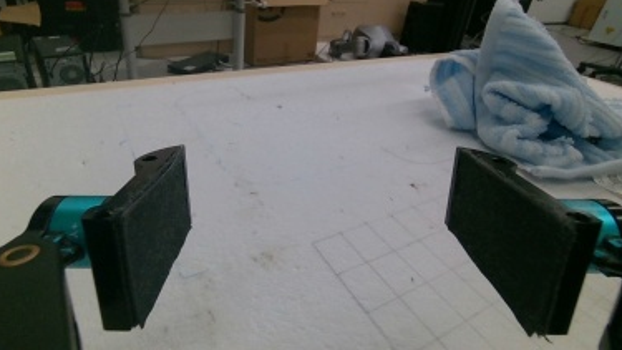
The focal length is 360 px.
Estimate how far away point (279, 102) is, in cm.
36.9
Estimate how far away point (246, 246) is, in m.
0.20
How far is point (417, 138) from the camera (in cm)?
32.3
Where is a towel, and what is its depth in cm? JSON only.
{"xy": [526, 97], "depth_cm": 29.1}
